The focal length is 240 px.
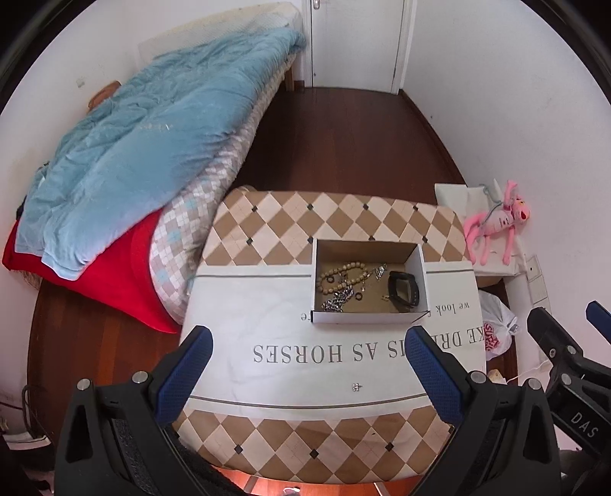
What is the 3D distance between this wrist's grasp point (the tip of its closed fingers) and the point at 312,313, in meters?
0.204

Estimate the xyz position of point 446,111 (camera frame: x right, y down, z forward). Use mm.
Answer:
(920, -977, 1117)

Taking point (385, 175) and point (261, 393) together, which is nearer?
point (261, 393)

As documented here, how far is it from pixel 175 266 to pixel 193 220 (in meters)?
0.116

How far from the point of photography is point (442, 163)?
1283 mm

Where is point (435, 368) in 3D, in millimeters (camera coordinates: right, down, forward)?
(52, 44, 78)

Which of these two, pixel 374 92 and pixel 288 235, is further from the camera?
pixel 374 92

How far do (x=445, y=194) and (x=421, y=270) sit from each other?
69.7 centimetres

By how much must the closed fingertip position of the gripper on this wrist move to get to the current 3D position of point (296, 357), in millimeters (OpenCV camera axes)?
(-17, 123, 221)

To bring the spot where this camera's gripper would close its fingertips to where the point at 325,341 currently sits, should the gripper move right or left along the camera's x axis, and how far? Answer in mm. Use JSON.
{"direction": "right", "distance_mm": 30}

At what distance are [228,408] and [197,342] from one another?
0.306 meters

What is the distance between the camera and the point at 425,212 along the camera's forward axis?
490 mm

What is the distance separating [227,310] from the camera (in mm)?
390

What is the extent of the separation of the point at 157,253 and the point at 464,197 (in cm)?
109.9

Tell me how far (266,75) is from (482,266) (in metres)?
1.169

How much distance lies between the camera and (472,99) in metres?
0.813

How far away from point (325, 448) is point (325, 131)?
1622 millimetres

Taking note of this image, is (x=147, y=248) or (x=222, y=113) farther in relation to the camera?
(x=222, y=113)

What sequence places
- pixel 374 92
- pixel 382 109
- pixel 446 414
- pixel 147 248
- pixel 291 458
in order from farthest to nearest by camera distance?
pixel 374 92, pixel 382 109, pixel 147 248, pixel 291 458, pixel 446 414

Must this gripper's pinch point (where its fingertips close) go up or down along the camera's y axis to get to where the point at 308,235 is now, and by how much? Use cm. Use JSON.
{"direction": "up", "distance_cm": 8.2}

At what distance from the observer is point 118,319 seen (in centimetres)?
80.0

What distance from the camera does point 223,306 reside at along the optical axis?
1.295ft

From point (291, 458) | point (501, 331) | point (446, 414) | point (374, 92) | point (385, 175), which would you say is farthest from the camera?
point (374, 92)

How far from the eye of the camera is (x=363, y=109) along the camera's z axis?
5.276 feet

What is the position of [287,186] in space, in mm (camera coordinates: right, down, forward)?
(-103, -374, 1162)

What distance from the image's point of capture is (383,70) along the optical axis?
5.292 feet

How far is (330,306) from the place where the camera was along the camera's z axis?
0.387 metres
